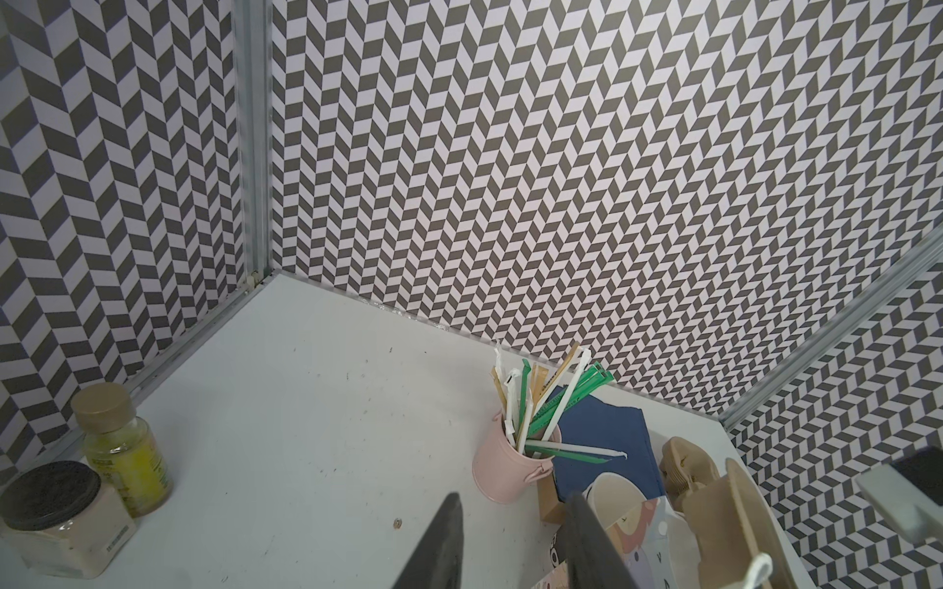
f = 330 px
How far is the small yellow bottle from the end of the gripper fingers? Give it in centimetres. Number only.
36.4

